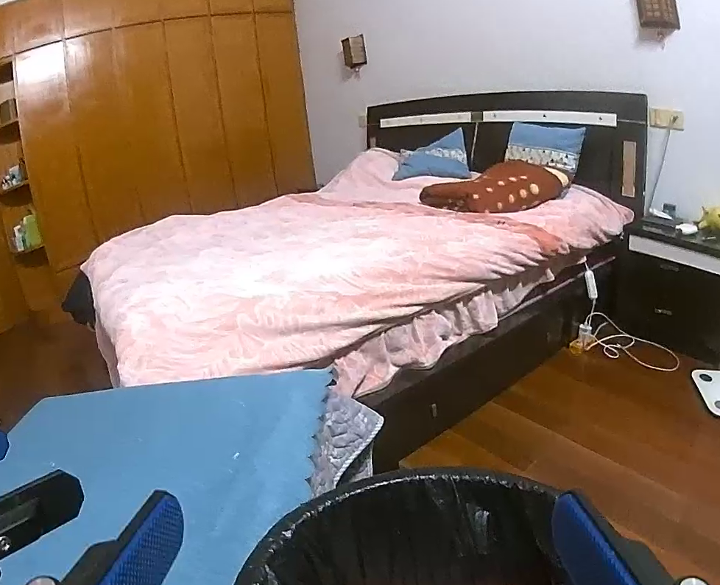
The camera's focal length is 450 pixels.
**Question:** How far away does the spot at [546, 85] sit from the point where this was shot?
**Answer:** 200.5 cm

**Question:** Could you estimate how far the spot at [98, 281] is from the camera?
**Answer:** 141.6 cm

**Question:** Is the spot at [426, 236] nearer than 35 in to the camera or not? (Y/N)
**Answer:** N

